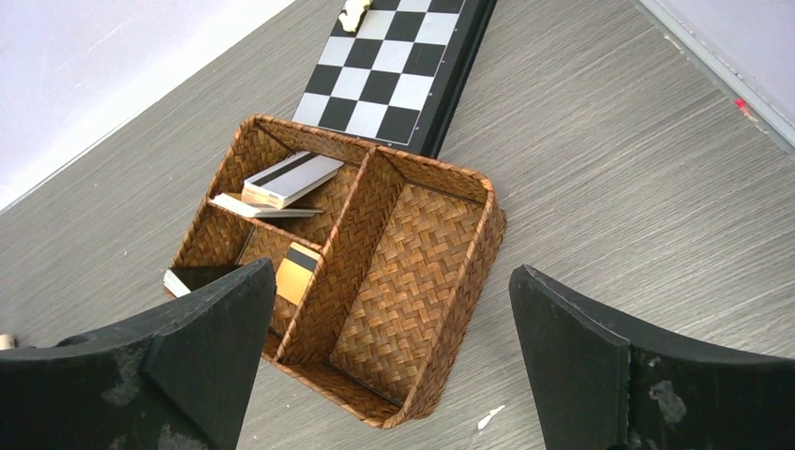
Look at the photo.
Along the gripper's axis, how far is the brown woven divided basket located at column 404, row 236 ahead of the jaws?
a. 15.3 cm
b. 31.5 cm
a.
